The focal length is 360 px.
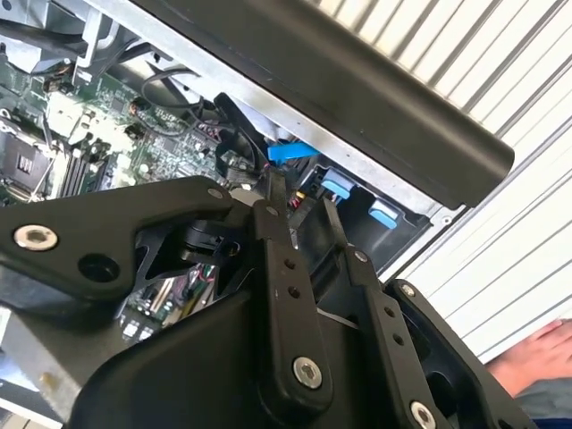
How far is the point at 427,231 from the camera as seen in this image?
185 millimetres

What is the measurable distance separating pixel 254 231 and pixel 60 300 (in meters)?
0.057

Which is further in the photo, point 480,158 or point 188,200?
point 480,158

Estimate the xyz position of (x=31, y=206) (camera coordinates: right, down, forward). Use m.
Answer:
(-0.052, -0.001, 0.072)

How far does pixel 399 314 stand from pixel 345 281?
0.020m

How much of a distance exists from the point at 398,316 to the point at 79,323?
2.94 inches

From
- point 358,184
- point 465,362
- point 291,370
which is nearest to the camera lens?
point 291,370

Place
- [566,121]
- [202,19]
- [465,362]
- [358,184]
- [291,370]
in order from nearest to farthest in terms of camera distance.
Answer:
[291,370]
[465,362]
[202,19]
[358,184]
[566,121]

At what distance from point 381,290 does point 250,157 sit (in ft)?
0.801

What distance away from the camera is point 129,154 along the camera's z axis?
1.175 ft

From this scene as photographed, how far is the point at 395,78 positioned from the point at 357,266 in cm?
9.0

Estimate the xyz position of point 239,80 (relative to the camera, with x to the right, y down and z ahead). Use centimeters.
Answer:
(-2.0, -6.0, 16.0)

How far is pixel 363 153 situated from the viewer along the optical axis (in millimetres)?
169

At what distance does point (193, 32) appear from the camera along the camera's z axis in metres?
0.152

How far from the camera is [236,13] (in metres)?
0.147

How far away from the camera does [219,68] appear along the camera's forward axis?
15.8 cm

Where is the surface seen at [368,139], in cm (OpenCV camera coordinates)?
(3.9, -3.4, 16.4)

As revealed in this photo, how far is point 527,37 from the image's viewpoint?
0.268 m

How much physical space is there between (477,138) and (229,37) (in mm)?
121

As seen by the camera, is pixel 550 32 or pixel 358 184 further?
pixel 550 32

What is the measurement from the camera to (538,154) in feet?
1.023

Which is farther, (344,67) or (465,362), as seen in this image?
(344,67)

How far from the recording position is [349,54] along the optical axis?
152mm
